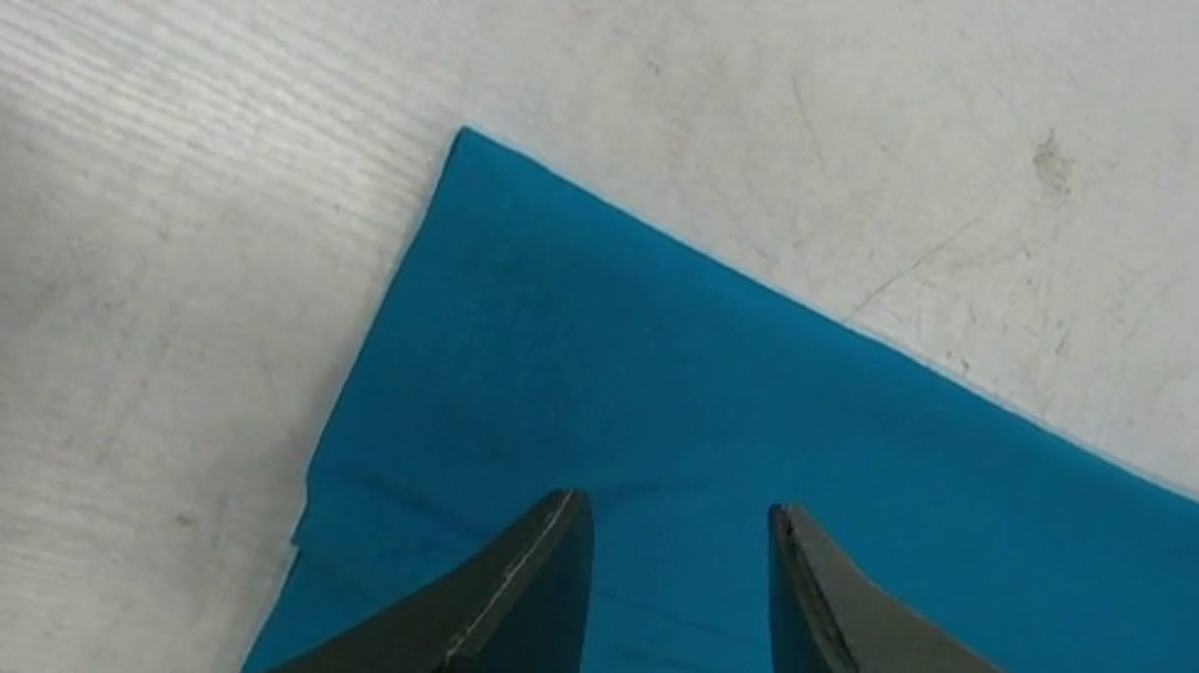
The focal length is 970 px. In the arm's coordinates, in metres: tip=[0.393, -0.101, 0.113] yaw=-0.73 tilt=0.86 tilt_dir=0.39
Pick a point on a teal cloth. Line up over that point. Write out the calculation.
Teal cloth: at (551, 345)
Going straight down, the gripper lands at: (516, 434)
Gap right in the picture ≈ 0.009 m
Gap up in the picture ≈ 0.021 m
Picture right, in the arm's axes = (cos(yaw), sin(yaw)) = (cos(-0.73), sin(-0.73)) = (0.745, -0.667)
Picture up, in the arm's axes = (-sin(yaw), cos(yaw)) = (0.667, 0.745)
Move = gap right × picture right + gap up × picture up = 0.009 × (0.745, -0.667) + 0.021 × (0.667, 0.745) = (0.021, 0.010) m
New position = tip + move = (0.393, -0.101) + (0.021, 0.010) = (0.414, -0.091) m
Length of the move = √(0.021² + 0.010²) = 0.023 m
Lined up to begin with (within 0.02 m)? 0.023 ≥ 0.02, so no
